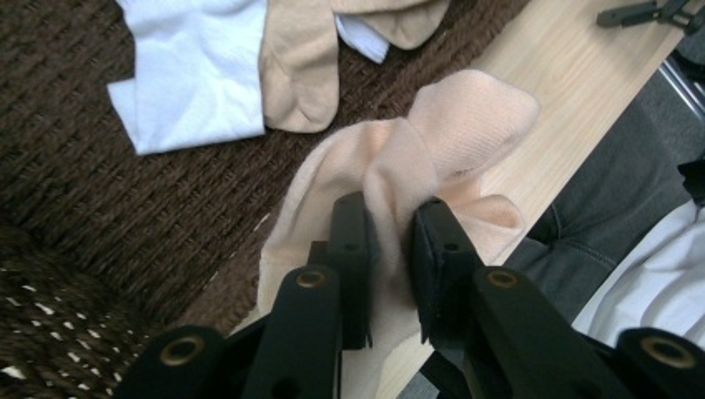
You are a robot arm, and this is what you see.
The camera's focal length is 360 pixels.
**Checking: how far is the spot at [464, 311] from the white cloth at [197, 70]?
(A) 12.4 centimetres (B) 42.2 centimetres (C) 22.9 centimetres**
C

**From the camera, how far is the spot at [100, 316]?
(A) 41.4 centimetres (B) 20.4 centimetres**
B

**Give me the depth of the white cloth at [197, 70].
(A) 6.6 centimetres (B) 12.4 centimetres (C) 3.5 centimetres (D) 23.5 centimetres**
D

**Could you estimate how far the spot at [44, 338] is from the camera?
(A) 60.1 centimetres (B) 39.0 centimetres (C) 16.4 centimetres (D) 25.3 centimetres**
C

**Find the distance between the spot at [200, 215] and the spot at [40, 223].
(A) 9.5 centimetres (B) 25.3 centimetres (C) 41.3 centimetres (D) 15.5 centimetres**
A

